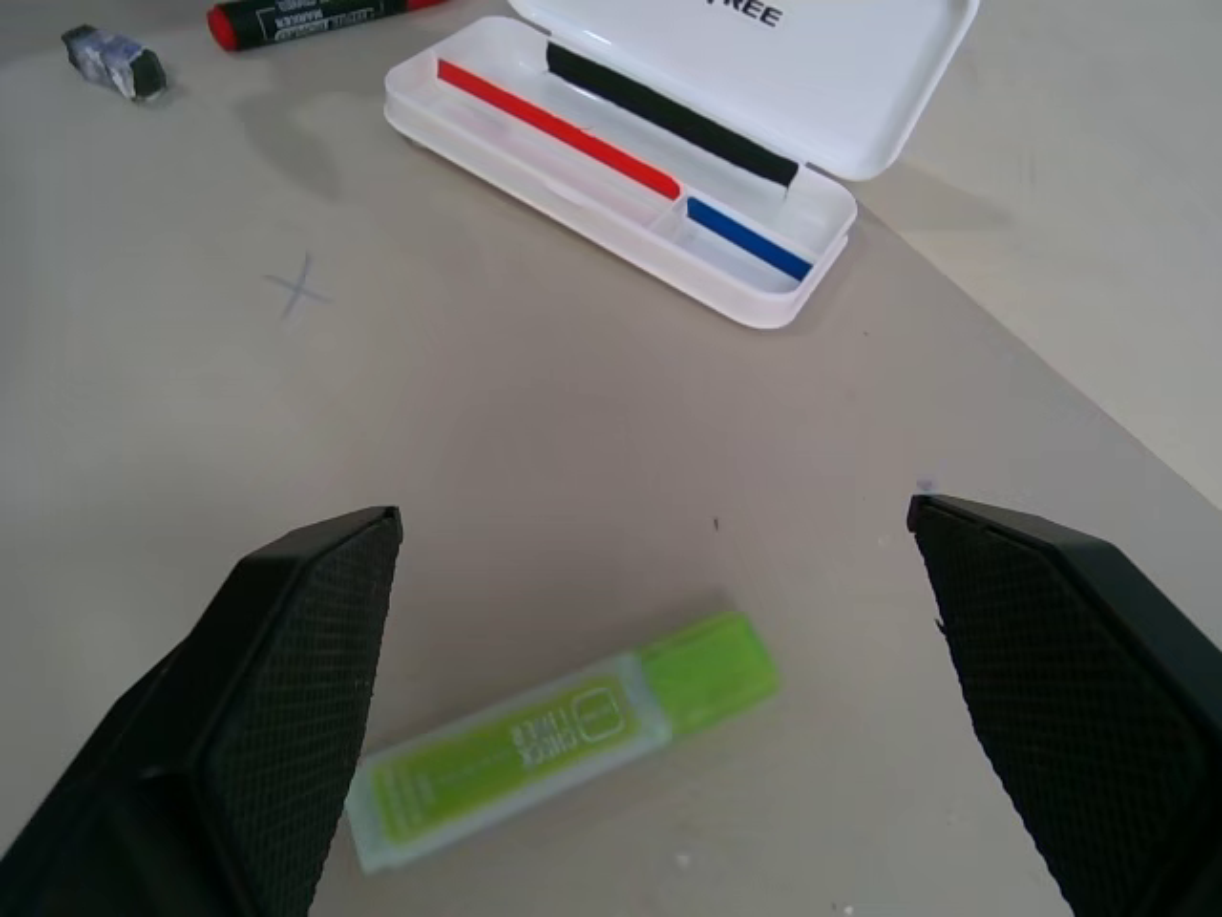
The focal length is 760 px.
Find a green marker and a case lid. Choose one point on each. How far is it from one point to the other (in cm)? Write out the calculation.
Green marker: pixel (422, 793), depth ≈ 17.6 cm
Case lid: pixel (829, 81), depth ≈ 29.6 cm
Offset in the image plane ≈ 26.4 cm
Depth offset = 29.6 - 17.6 = 12.0 cm
Straight-line distance = √(offset in the image plane² + depth offset²) = √(26.4² + 12.0²) = 29.0 cm
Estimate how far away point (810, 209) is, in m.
0.33
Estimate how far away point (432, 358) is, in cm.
25.4
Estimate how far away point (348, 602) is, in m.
0.08
